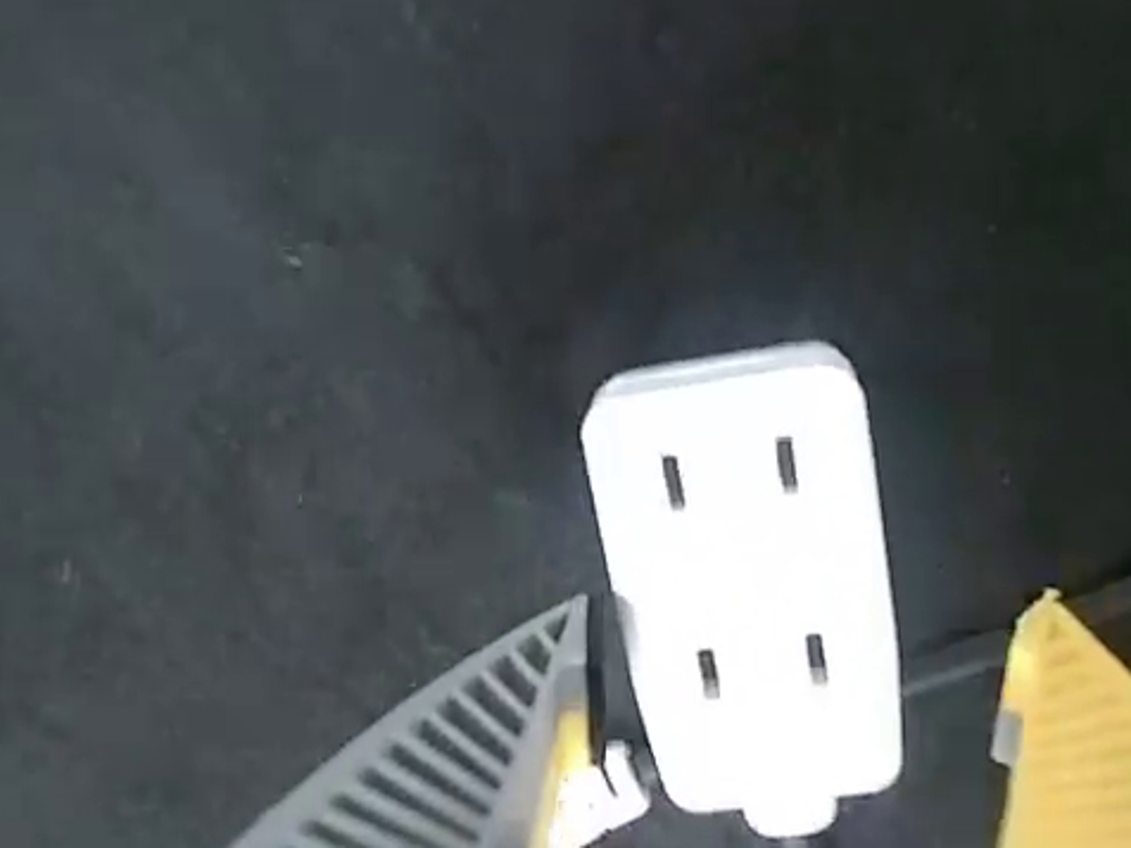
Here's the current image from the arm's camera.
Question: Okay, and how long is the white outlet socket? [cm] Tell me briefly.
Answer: The real-world length of the white outlet socket comes to approximately 5.7 centimetres.

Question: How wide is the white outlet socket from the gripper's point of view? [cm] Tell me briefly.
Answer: The width of the white outlet socket is 2.9 centimetres.

